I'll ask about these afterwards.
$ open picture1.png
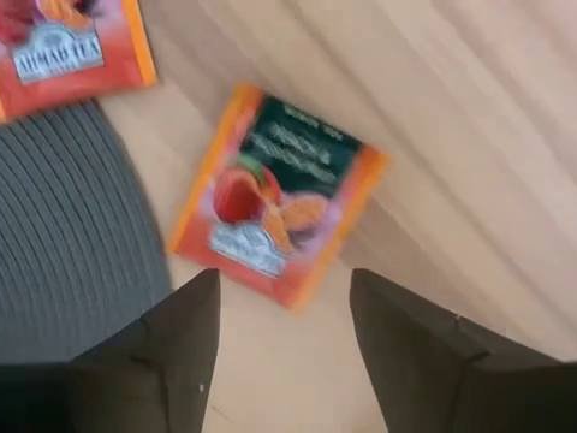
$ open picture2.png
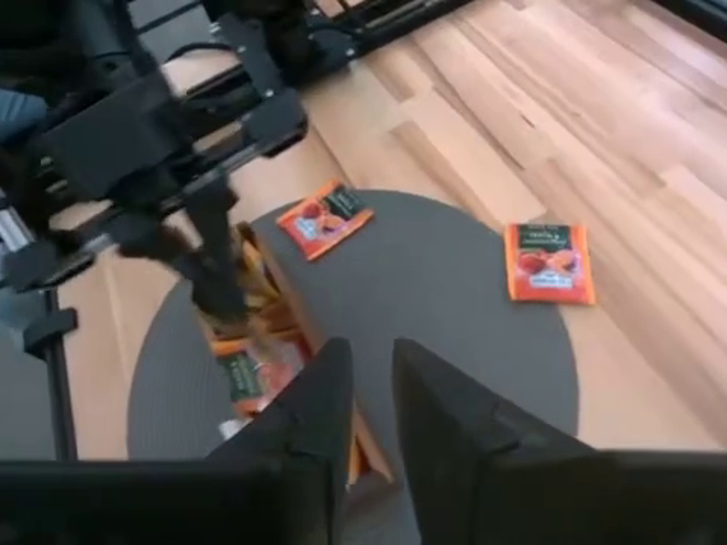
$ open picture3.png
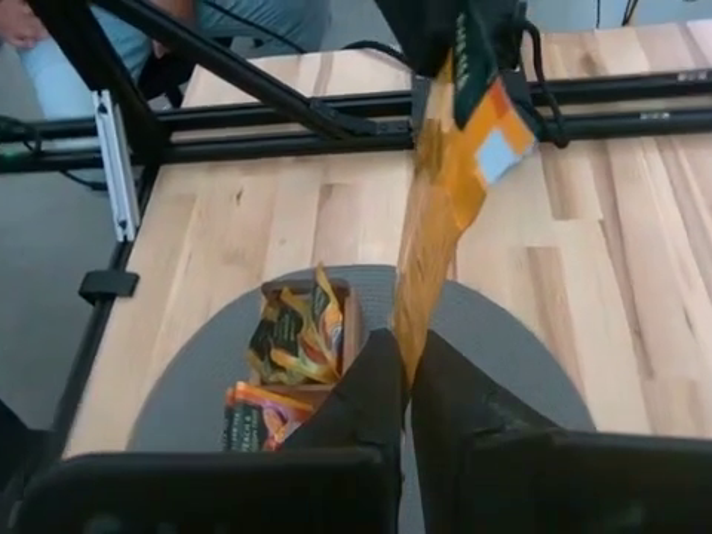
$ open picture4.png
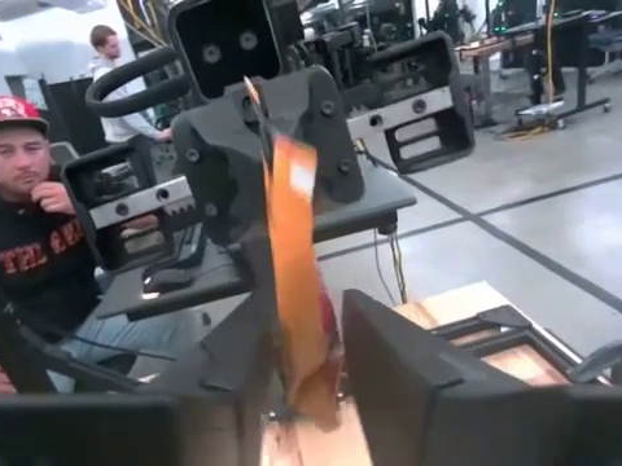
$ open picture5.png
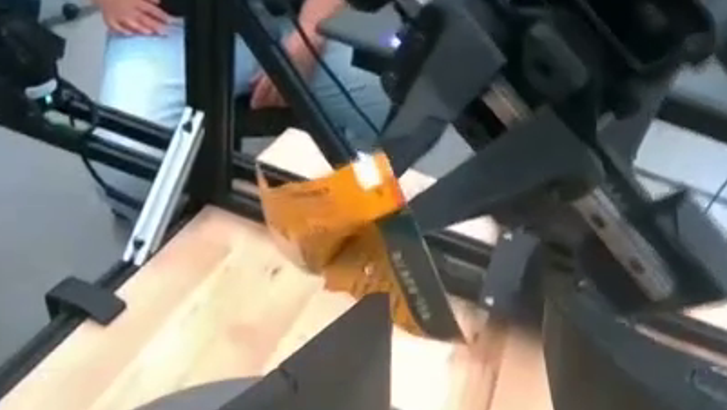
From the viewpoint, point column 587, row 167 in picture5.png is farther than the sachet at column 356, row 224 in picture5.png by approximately 3.9cm.
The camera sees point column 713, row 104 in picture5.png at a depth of 71.6cm.
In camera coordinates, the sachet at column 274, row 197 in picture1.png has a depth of 15.5cm.
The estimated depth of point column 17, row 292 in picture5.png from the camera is 152.0cm.
